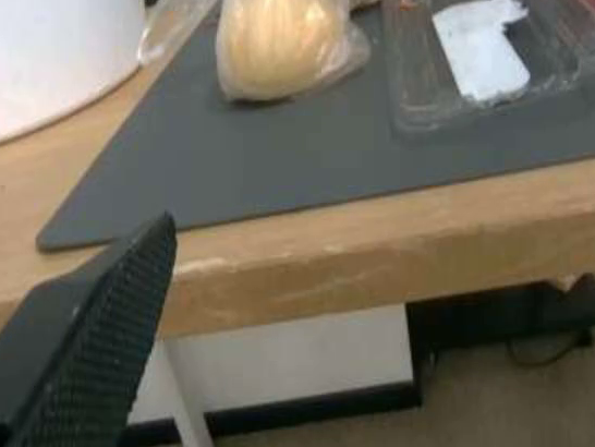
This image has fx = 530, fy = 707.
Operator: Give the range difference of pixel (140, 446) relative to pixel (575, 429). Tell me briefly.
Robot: Pixel (140, 446) is 9.5 in farther back.
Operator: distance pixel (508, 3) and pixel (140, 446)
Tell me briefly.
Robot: Best guess: 44.7 in.
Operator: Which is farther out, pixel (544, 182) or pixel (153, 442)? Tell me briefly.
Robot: Pixel (153, 442) lies farther out.
